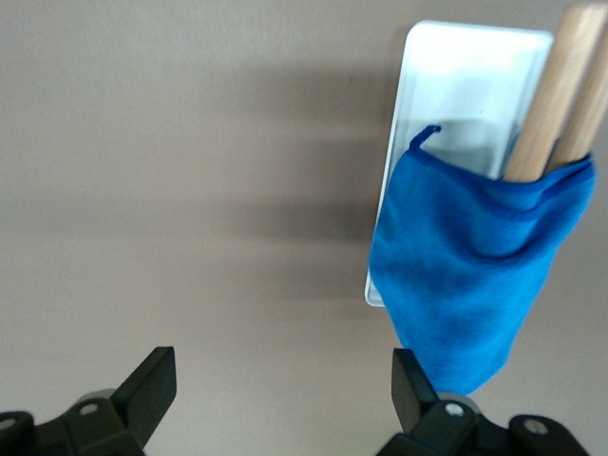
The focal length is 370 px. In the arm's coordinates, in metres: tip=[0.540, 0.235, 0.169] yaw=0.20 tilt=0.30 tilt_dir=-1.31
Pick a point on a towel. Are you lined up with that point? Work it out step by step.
Towel: pixel (465, 286)
Going straight down, the gripper lands at: (290, 225)
Error right in the image ≈ 0.101 m
Error up in the image ≈ 0.011 m (measured parallel to the ground, though from here the point appears below the landing spot)
Image right, in the arm's axes = (cos(yaw), sin(yaw)) = (cos(0.20), sin(0.20)) = (0.980, 0.199)
Image up, in the arm's axes = (-sin(yaw), cos(yaw)) = (-0.199, 0.980)
Move = error right × image right + error up × image up = 0.101 × (0.980, 0.199) + 0.011 × (-0.199, 0.980) = (0.097, 0.031) m
Goal = tip + move = (0.540, 0.235) + (0.097, 0.031) = (0.637, 0.266) m
Length of the move = √(0.097² + 0.031²) = 0.102 m
Lined up (within 0.02 m)? 0.102 ≥ 0.02, so no
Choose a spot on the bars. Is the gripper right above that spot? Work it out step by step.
Bars: pixel (551, 95)
Going straight down, the gripper lands at: (290, 225)
Error right in the image ≈ 0.121 m
Error up in the image ≈ 0.112 m
Image right, in the arm's axes = (cos(yaw), sin(yaw)) = (cos(0.20), sin(0.20)) = (0.980, 0.199)
Image up, in the arm's axes = (-sin(yaw), cos(yaw)) = (-0.199, 0.980)
Move = error right × image right + error up × image up = 0.121 × (0.980, 0.199) + 0.112 × (-0.199, 0.980) = (0.096, 0.134) m
Goal = tip + move = (0.540, 0.235) + (0.096, 0.134) = (0.636, 0.369) m
Length of the move = √(0.096² + 0.134²) = 0.165 m
Lined up (within 0.02 m)? 0.165 ≥ 0.02, so no
